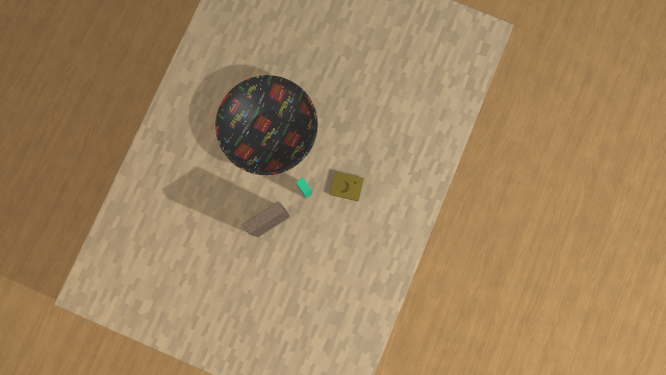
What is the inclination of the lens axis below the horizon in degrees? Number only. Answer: 83
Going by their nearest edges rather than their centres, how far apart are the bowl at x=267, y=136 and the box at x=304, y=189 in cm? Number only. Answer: 3.2
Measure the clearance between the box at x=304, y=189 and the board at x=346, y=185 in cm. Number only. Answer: 3.6
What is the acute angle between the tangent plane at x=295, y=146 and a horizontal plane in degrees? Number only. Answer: 35
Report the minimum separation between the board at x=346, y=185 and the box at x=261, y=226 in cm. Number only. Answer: 9.4
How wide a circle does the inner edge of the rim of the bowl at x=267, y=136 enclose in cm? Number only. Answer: 19.8
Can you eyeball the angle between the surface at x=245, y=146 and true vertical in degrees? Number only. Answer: 57
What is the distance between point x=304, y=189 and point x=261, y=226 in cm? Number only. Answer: 11.3
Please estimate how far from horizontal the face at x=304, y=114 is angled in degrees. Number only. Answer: 41
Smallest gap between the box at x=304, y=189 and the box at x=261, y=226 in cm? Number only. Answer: 4.7
